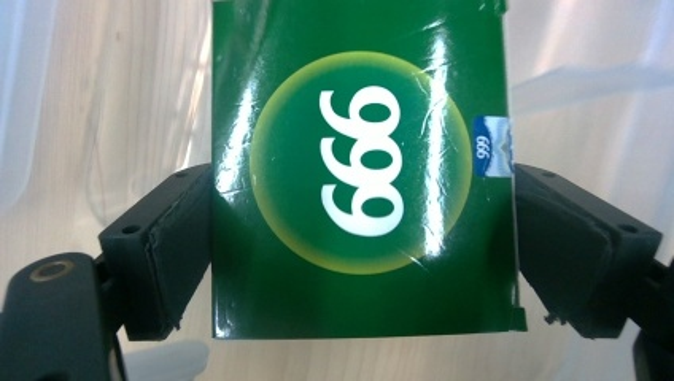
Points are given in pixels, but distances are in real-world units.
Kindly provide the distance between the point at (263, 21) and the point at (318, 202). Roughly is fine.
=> 5 centimeters
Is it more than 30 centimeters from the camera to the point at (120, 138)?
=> no
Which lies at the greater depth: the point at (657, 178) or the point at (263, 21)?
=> the point at (657, 178)
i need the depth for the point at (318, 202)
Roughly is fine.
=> 9 centimeters
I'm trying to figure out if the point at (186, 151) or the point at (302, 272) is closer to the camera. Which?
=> the point at (302, 272)
